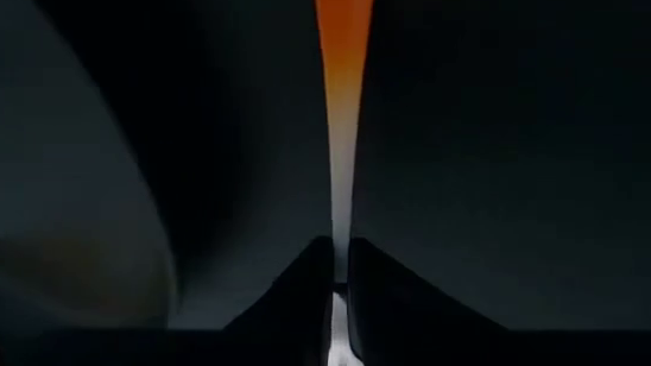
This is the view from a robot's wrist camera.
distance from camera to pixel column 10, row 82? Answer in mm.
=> Close to 145 mm.
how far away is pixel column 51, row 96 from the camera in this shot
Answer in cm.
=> Around 14.3 cm.
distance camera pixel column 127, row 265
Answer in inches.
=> It's about 6.9 in away.
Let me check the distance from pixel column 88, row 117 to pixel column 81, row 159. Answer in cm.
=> Somewhere around 2.1 cm.
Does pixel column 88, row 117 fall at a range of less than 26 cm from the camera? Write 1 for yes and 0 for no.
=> 1
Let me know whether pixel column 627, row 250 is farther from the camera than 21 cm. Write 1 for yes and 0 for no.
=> 0
